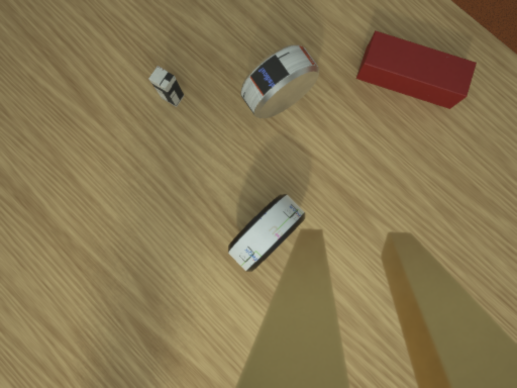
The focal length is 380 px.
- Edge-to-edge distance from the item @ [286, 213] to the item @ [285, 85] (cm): 9.0
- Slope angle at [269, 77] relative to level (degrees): 23
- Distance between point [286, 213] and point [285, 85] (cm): 12.7
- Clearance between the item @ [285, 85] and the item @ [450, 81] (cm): 5.3
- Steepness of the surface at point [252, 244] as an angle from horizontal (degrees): 25
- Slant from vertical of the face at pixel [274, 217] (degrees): 72
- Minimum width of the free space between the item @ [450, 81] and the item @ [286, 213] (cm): 17.2
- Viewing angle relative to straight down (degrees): 8
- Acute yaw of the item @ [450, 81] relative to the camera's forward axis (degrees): 66
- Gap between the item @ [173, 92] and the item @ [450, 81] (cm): 20.8
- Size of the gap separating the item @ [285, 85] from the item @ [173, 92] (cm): 7.3
